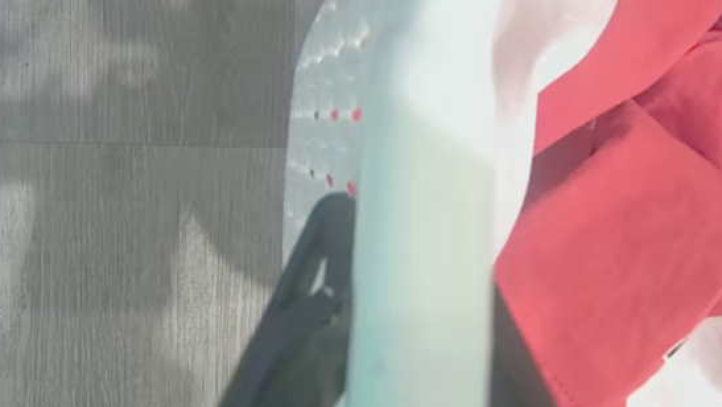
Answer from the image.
Say whether the spot at (248,38) is located less than 30 cm from the camera that shot this. no
Estimate how far from the lens the spot at (69,223) is. 40.0 cm
I wonder if the spot at (651,399) is further away from the camera than the spot at (148,111). no
How far into the scene is the spot at (696,212), counting from the camera? 16.4 cm
